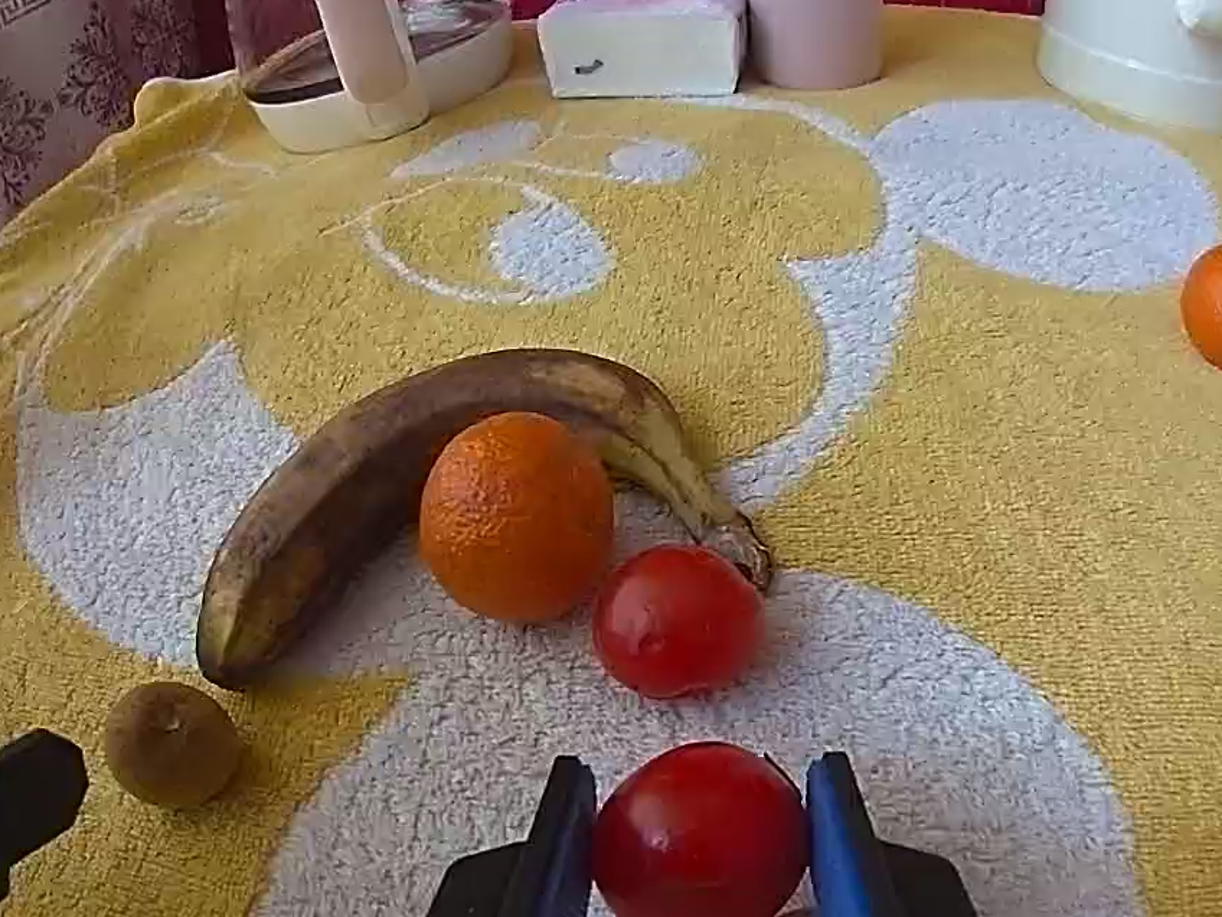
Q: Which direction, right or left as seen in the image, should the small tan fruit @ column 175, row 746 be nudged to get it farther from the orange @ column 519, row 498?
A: Left.
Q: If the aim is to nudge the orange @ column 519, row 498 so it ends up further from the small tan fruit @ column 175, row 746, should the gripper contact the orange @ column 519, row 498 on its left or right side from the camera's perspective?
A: Left.
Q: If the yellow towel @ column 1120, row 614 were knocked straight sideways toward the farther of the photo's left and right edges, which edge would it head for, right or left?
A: Left.
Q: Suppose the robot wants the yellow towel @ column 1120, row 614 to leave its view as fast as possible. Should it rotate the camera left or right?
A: Left.
